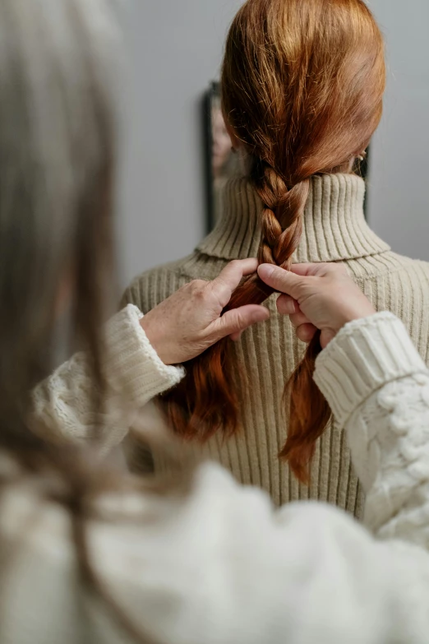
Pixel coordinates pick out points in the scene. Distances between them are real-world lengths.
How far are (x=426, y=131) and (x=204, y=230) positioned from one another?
2.10ft

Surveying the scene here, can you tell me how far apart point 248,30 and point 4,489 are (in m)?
0.60

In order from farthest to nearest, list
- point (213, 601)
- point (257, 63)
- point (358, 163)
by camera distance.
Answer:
point (358, 163) > point (257, 63) > point (213, 601)

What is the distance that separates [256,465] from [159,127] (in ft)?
3.22

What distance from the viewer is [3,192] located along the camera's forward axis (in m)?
0.27

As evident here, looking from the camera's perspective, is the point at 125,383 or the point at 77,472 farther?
the point at 125,383

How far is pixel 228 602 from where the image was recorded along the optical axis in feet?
0.87

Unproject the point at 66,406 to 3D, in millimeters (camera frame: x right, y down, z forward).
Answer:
(-181, 104, 585)

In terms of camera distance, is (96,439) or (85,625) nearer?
(85,625)

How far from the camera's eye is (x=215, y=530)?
288 mm

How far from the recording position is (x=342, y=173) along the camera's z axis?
65 cm

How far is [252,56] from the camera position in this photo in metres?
0.61

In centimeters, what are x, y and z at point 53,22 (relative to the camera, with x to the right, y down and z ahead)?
(-9, -17, 27)

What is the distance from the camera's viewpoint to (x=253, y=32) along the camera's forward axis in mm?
607

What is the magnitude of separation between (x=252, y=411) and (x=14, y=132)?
0.52 m

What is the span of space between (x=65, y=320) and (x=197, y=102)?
3.75 feet

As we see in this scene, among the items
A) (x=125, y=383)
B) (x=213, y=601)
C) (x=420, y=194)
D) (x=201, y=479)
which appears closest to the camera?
(x=213, y=601)

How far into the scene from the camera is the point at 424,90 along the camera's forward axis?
46.9 inches

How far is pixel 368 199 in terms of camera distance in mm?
1269

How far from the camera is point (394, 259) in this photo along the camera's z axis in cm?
67

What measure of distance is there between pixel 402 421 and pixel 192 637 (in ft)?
0.79

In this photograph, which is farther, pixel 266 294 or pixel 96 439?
pixel 266 294

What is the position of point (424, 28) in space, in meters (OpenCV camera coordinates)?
(0.51, -0.72, 1.16)
